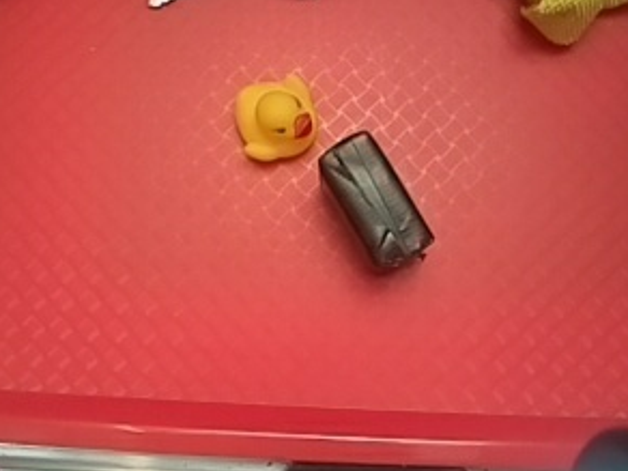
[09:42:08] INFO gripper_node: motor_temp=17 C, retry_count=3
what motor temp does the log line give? 17 c
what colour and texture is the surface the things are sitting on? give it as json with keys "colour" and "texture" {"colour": "red", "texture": "woven-looking crisscross pattern"}
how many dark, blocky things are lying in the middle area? there is one dark, blocky thing.
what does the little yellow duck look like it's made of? it looks like it's made of soft rubber or plastic.
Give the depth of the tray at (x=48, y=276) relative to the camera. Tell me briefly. 11.3 inches or so.
